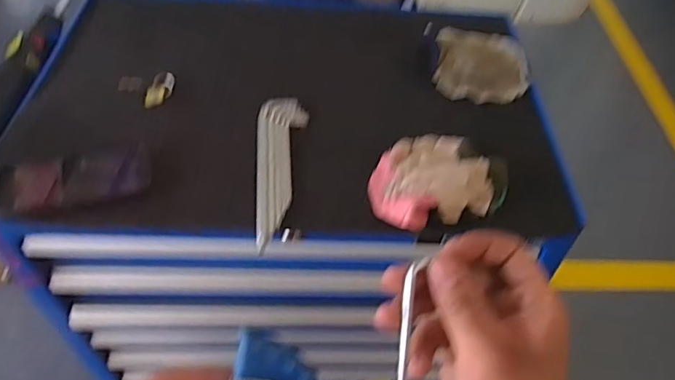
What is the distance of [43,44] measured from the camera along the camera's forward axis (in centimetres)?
84.4

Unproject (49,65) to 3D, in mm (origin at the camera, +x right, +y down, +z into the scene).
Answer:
(-402, -173, 780)

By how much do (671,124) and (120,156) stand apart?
2469 millimetres

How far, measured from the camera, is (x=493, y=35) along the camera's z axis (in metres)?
0.85

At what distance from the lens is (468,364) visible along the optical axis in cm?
25.6

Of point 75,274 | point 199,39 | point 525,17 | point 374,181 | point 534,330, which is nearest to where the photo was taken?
point 534,330

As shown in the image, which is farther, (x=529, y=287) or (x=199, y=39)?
(x=199, y=39)

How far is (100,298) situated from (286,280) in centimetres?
25.3

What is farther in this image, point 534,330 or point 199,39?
point 199,39

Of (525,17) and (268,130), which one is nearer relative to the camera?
(268,130)

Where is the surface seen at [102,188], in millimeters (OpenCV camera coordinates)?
(-252, -1, 586)

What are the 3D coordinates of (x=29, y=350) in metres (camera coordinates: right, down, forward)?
(-0.844, 0.445, 1.493)

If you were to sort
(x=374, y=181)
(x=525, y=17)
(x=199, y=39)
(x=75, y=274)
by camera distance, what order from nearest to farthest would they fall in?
(x=374, y=181)
(x=75, y=274)
(x=199, y=39)
(x=525, y=17)

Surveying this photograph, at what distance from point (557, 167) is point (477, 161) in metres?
0.10

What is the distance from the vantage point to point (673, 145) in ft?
7.42

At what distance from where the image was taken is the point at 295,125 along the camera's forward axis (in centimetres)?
68.2

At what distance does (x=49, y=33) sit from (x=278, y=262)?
1.701 feet

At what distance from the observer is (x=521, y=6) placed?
6.362ft

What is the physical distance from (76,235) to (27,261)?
0.06 m

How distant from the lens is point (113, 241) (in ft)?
2.23

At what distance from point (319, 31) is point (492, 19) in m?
0.30

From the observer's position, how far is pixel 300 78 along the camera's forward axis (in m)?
0.79

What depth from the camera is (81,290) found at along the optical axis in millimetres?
712
